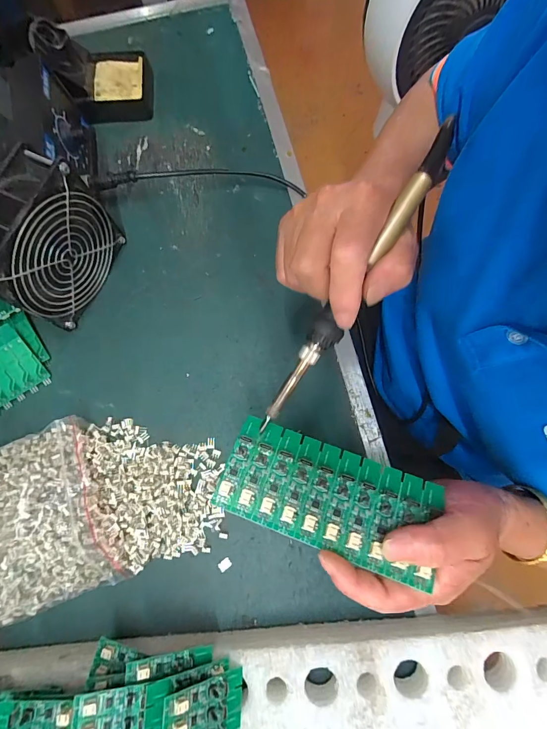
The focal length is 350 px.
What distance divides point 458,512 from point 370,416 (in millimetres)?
142

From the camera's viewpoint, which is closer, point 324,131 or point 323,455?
point 323,455

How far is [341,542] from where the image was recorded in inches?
8.41

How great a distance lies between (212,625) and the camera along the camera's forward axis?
315 millimetres

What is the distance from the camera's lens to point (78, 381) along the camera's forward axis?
35.9 centimetres

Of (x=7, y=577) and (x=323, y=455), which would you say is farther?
(x=7, y=577)

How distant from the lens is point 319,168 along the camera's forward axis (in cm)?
130.5

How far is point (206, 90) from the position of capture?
0.43 m

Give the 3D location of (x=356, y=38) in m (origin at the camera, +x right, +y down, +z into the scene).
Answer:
(0.314, -1.233, 1.337)

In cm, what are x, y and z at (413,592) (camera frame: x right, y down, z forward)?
(8.0, 13.1, 20.3)

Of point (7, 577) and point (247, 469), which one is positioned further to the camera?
point (7, 577)

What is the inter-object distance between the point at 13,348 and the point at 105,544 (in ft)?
0.68

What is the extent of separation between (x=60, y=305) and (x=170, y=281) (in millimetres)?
107

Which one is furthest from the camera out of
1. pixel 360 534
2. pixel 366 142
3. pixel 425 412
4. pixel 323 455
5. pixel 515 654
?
pixel 366 142

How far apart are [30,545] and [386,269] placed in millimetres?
345

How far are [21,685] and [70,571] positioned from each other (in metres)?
0.08

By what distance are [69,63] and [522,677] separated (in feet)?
2.31

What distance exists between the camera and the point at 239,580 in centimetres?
32.3

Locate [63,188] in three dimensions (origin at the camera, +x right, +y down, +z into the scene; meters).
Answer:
(-0.170, -0.143, 0.286)

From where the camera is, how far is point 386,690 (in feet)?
0.90

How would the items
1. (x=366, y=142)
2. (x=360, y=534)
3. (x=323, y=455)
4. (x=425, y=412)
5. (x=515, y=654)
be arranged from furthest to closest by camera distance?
(x=366, y=142) → (x=425, y=412) → (x=515, y=654) → (x=323, y=455) → (x=360, y=534)

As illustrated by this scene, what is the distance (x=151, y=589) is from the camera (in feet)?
1.04

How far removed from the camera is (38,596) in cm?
29.7
